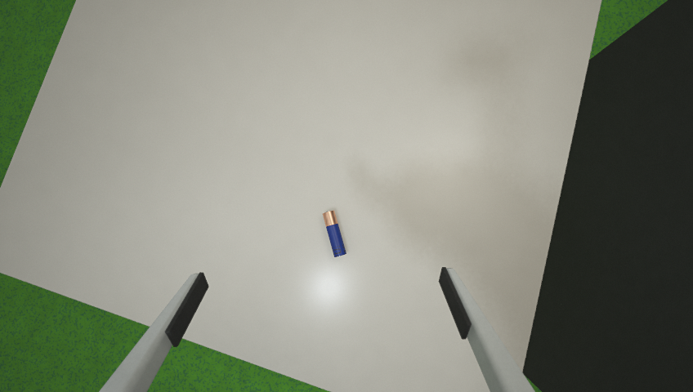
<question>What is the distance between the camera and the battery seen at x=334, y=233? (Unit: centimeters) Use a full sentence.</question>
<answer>The distance from the camera to the battery seen at x=334, y=233 is 38.3 cm.</answer>
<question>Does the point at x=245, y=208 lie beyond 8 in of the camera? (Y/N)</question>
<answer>Y</answer>
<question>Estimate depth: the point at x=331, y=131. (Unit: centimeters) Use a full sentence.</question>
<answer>The z-distance from the camera to the point at x=331, y=131 is 41.9 cm.</answer>
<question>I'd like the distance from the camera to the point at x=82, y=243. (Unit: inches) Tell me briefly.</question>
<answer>The depth of the point at x=82, y=243 is 17.0 in.</answer>
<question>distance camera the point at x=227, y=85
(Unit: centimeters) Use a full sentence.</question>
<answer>The point at x=227, y=85 lies at roughly 44.3 cm from the camera.</answer>
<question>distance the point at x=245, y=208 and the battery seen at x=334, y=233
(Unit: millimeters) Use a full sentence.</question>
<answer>The battery seen at x=334, y=233 lies at a distance from the point at x=245, y=208 of about 147 mm.</answer>
